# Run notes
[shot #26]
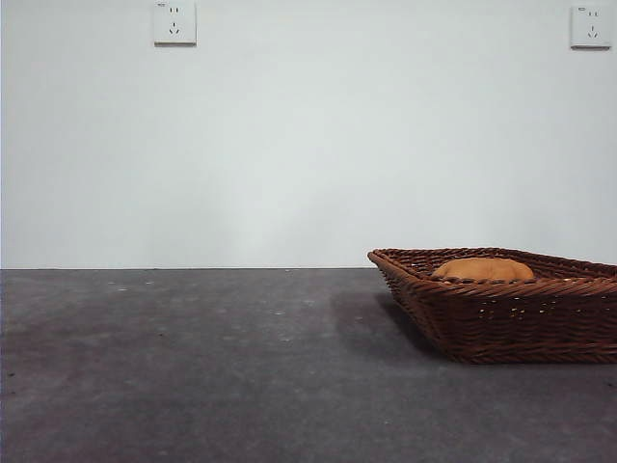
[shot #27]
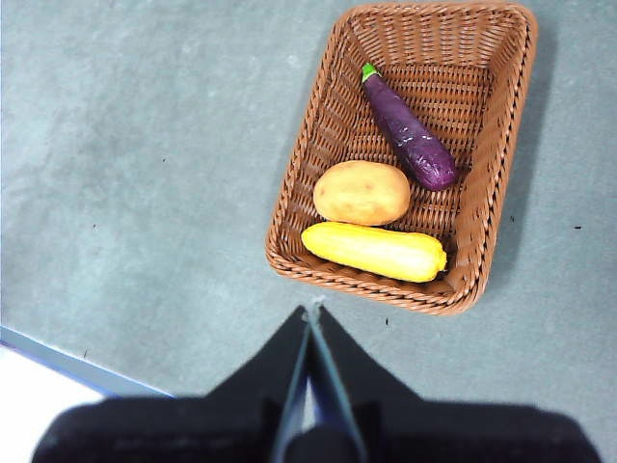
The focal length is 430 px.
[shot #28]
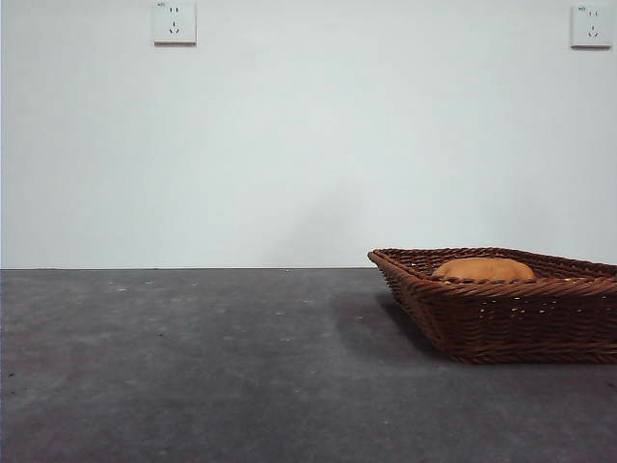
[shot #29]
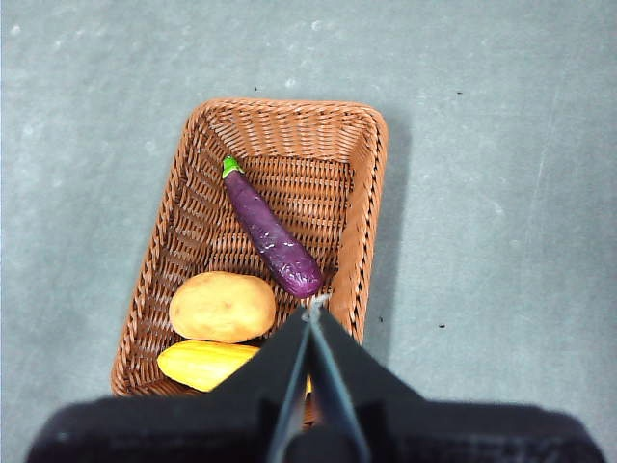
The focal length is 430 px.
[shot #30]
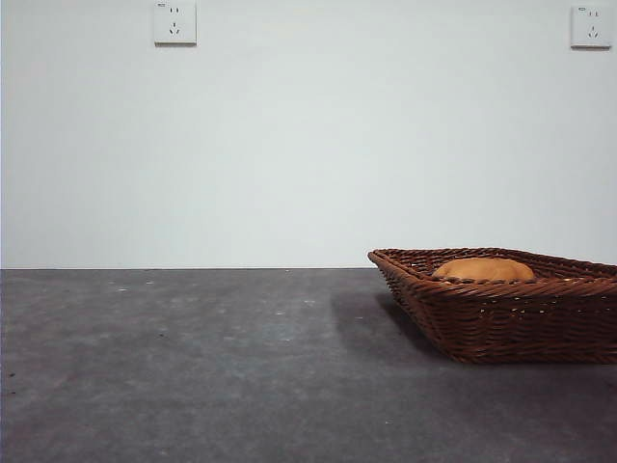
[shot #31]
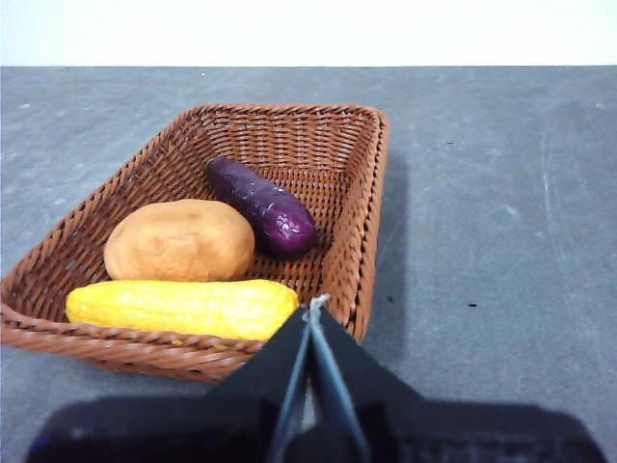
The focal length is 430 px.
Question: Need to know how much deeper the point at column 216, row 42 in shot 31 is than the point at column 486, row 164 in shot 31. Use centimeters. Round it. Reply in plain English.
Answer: My estimate is 30 cm.

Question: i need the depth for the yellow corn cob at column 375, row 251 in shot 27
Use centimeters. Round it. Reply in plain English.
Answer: Roughly 38 cm.

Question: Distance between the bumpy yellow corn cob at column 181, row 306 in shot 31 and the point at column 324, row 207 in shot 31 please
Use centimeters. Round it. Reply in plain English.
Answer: I'd say 17 cm.

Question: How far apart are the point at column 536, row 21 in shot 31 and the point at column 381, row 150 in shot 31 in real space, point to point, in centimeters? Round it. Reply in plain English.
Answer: Best guess: 48 cm.

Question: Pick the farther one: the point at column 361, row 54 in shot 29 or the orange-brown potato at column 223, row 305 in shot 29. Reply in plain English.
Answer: The farther one is the point at column 361, row 54 in shot 29.

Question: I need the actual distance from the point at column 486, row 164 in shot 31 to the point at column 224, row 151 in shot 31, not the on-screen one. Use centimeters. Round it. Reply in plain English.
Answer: Roughly 26 cm in a straight line.

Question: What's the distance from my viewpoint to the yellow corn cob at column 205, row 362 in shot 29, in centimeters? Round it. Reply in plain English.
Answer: About 35 cm from the camera.

